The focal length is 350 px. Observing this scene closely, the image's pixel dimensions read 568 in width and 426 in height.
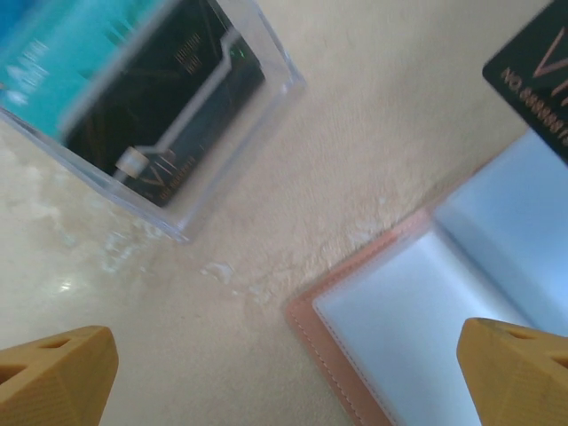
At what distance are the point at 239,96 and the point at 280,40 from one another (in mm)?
47

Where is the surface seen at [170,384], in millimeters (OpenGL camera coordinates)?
(-49, -78, -155)

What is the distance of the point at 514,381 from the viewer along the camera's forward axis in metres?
0.07

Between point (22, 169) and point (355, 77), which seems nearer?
point (355, 77)

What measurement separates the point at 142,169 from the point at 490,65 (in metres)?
0.14

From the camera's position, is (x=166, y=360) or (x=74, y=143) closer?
(x=74, y=143)

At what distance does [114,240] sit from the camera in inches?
7.14

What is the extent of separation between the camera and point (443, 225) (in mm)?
143

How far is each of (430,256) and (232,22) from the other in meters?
0.14

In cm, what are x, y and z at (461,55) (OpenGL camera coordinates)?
(8.9, 7.7, -17.0)

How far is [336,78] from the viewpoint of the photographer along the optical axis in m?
0.18

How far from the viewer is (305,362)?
0.478 ft

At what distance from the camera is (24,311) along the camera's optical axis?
0.18 m

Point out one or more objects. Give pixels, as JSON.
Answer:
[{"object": "clear plastic box", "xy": [277, 67]}]

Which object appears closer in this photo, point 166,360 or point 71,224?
point 166,360

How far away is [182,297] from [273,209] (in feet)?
0.20

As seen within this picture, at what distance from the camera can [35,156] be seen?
20.9 centimetres

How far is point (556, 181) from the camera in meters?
0.14
